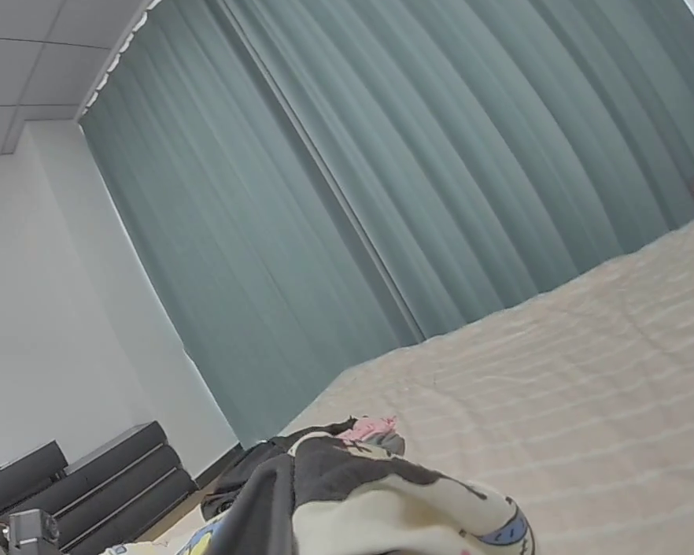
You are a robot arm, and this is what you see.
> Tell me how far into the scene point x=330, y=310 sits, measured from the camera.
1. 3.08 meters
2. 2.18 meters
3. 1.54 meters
2
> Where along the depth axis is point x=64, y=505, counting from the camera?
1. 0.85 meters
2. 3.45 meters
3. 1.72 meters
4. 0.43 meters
3
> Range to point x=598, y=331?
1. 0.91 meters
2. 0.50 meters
1
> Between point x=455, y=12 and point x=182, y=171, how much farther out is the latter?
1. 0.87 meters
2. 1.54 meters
1
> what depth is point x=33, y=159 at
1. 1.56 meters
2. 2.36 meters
2
